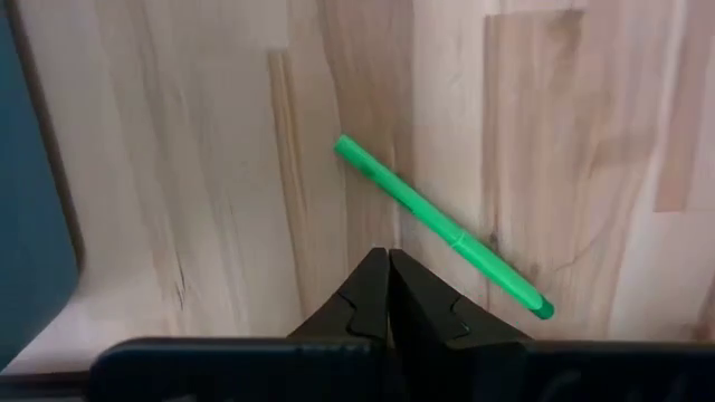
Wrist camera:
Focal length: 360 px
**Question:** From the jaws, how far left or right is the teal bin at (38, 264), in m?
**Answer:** left by 0.161

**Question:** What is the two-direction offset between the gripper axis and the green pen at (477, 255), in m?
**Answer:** right by 0.048, down by 0.031

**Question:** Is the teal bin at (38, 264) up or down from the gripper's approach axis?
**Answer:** down

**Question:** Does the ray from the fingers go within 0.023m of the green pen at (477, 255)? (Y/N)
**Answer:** N

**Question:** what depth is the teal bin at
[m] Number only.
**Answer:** 0.168

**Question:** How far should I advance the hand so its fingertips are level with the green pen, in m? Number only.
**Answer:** 0.065

